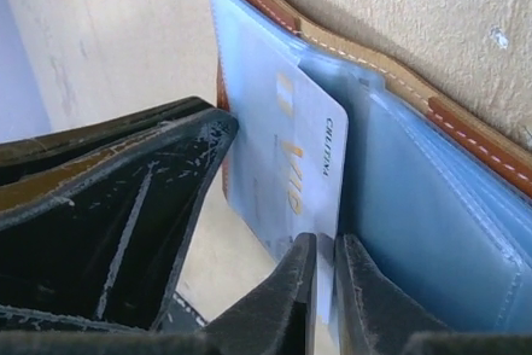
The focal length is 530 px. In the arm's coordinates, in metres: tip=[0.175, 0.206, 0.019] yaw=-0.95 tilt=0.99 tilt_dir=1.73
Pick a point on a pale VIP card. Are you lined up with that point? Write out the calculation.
Pale VIP card: at (288, 150)
Where the gripper would land if lowered vertically: (359, 228)
Gap right in the picture ≈ -0.021 m
Gap up in the picture ≈ 0.021 m
Picture right, in the arm's axes = (cos(yaw), sin(yaw)) = (cos(-0.95), sin(-0.95)) = (0.582, -0.813)
Picture up, in the arm's axes = (-sin(yaw), cos(yaw)) = (0.813, 0.582)
Move = gap right × picture right + gap up × picture up = -0.021 × (0.582, -0.813) + 0.021 × (0.813, 0.582) = (0.005, 0.029) m
New position = tip + move = (0.175, 0.206) + (0.005, 0.029) = (0.180, 0.235) m
Length of the move = √(0.005² + 0.029²) = 0.029 m
Lined up (within 0.02 m)? 0.029 ≥ 0.02, so no
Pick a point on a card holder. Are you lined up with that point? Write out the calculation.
Card holder: at (466, 243)
Where the gripper would land if lowered vertically: (359, 228)
Gap right in the picture ≈ 0.045 m
Gap up in the picture ≈ 0.025 m, ignoring height (the point only appears below the landing spot because of the viewpoint)
Picture right, in the arm's axes = (cos(yaw), sin(yaw)) = (cos(-0.95), sin(-0.95)) = (0.582, -0.813)
Picture up, in the arm's axes = (-sin(yaw), cos(yaw)) = (0.813, 0.582)
Move = gap right × picture right + gap up × picture up = 0.045 × (0.582, -0.813) + 0.025 × (0.813, 0.582) = (0.047, -0.022) m
New position = tip + move = (0.175, 0.206) + (0.047, -0.022) = (0.222, 0.184) m
Length of the move = √(0.047² + (-0.022)²) = 0.052 m
Lined up (within 0.02 m)? 0.052 ≥ 0.02, so no
